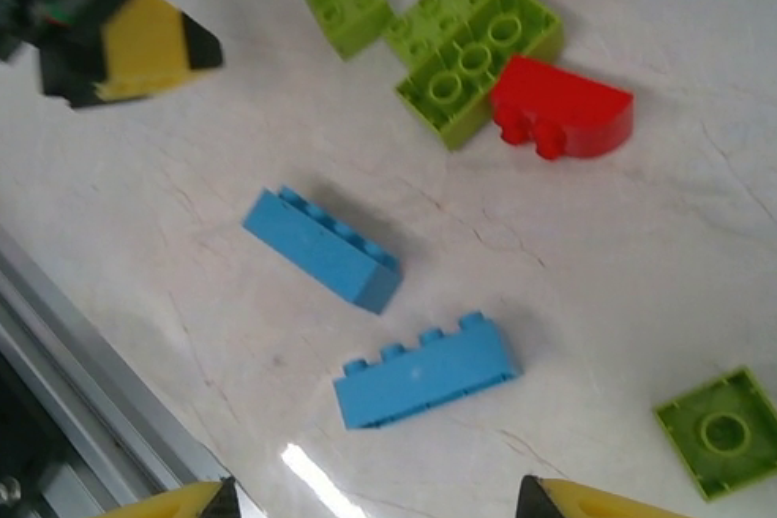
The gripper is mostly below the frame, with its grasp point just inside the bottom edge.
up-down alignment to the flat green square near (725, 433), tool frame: down: 6 cm
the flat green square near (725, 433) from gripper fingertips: 15 cm
